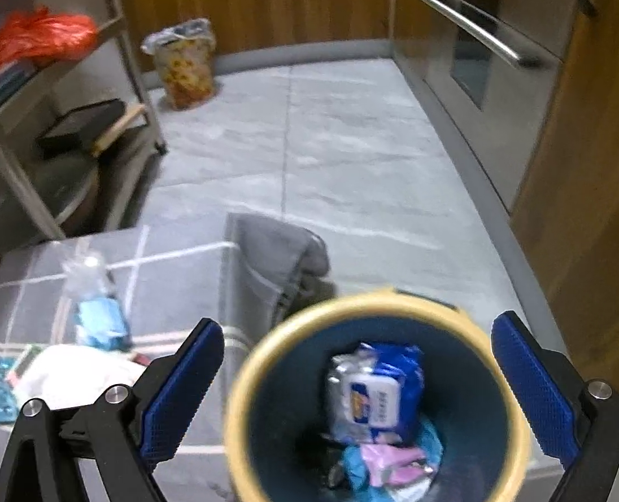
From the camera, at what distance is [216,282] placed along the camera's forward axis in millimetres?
400

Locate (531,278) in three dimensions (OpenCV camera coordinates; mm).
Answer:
(384, 55, 520)

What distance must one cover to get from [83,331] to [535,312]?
0.677 metres

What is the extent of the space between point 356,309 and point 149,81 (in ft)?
5.137

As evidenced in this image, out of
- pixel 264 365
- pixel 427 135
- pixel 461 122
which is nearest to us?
pixel 264 365

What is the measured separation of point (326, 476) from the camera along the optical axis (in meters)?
0.390

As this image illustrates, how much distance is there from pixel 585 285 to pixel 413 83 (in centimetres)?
96.9

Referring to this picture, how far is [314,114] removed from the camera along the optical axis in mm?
1068

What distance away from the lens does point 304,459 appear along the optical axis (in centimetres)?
40.8

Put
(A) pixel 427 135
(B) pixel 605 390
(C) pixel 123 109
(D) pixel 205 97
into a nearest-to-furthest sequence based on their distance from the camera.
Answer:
(B) pixel 605 390
(C) pixel 123 109
(A) pixel 427 135
(D) pixel 205 97

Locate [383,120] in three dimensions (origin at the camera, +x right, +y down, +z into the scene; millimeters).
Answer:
(222, -403, 1008)

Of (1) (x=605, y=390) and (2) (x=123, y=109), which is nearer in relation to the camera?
(1) (x=605, y=390)

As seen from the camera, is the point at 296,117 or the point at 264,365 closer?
the point at 264,365

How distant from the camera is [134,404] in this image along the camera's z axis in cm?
7.3

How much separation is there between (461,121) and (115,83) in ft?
4.560

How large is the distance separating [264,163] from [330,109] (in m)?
0.338

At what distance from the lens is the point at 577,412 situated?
55 millimetres

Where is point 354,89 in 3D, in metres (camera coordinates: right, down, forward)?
(0.152, -0.588, 1.163)

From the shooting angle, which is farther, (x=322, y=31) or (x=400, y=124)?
(x=322, y=31)

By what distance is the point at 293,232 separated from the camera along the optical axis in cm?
52.1

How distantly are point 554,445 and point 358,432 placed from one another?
1.280 ft

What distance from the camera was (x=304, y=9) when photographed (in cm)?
115.5

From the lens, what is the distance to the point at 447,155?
34.32 inches
